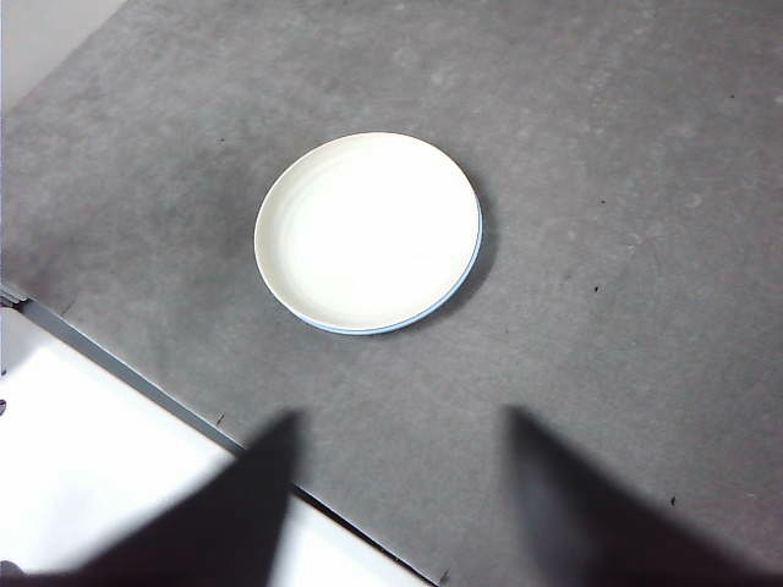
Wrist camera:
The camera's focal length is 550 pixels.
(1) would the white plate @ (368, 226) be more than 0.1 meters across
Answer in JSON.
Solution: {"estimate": true}
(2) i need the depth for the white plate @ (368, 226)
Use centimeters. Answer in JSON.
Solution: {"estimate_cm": 51.1}
